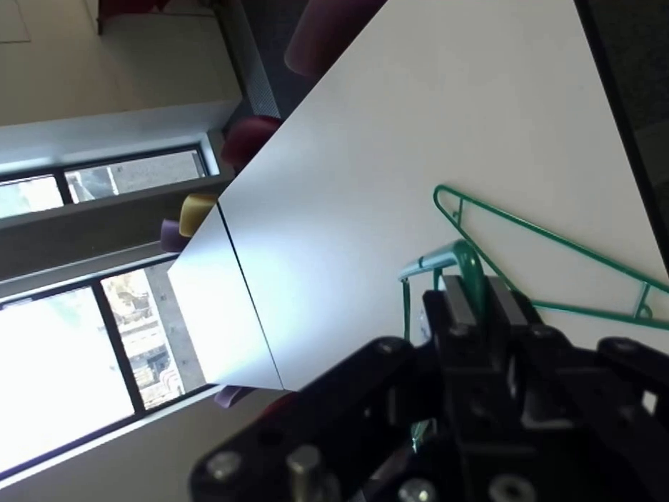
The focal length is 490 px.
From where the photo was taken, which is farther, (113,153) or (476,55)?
(113,153)

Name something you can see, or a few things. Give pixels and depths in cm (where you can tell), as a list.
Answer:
- table (384, 171): 90.1 cm
- held hanger (473, 276)

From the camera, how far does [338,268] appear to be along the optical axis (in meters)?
1.168

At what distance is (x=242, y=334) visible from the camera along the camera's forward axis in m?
2.065

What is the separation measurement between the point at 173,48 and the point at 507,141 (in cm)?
298.2

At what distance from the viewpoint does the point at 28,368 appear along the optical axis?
3.228 m

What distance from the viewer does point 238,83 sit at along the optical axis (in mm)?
3303

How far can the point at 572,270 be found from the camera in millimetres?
608

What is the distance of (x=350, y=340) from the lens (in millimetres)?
1232

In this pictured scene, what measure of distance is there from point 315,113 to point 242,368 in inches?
58.02

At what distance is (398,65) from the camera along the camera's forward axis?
78.9 centimetres

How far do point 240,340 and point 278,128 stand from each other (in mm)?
1162

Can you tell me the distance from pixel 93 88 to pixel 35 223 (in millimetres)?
867

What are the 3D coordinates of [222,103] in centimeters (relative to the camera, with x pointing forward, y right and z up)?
(328.8, -72.7, 96.8)

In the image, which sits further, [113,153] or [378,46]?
[113,153]

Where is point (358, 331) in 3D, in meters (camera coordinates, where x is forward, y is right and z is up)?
(1.179, 0.061, -0.195)

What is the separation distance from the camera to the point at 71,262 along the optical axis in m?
3.092
